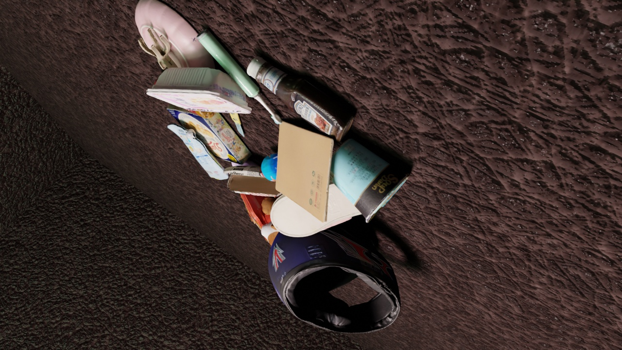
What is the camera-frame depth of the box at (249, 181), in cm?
113.5
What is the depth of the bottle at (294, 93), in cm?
74.0
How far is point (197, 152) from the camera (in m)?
1.18
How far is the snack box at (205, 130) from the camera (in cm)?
115.5
